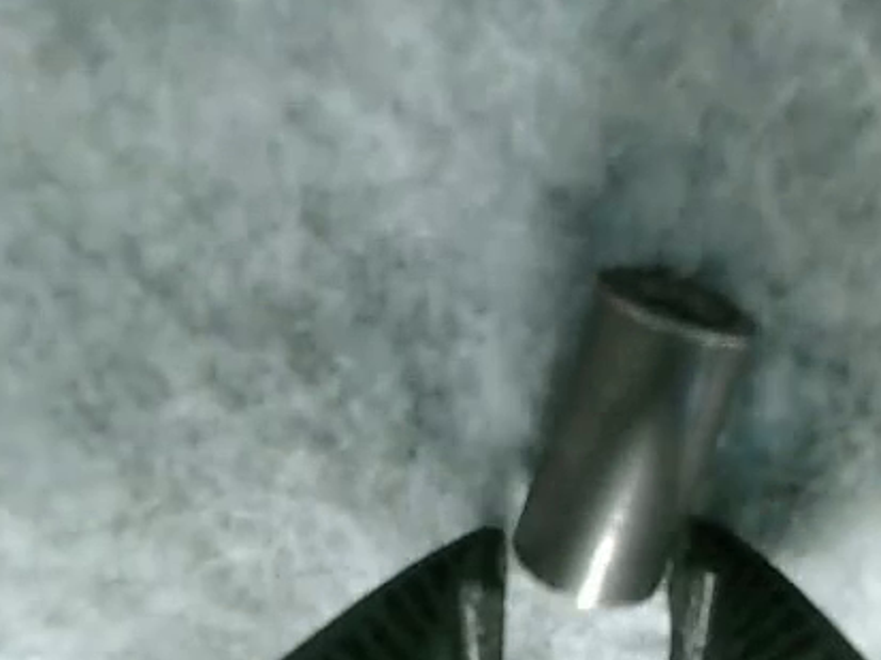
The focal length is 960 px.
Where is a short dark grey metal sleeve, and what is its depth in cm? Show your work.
Position in the image: (632, 438)
Edge pixels: (573, 595), (683, 278)
Span in the image = √((683 - 573)² + (595 - 278)²) = 336 px
Physical span ≈ 3.7 cm
Distance = focal length × physical span / span in the image = 960 × 3.7 / 336 = 10.6 cm
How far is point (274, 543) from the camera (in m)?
0.116
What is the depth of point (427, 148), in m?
0.095
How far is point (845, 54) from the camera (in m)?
0.090
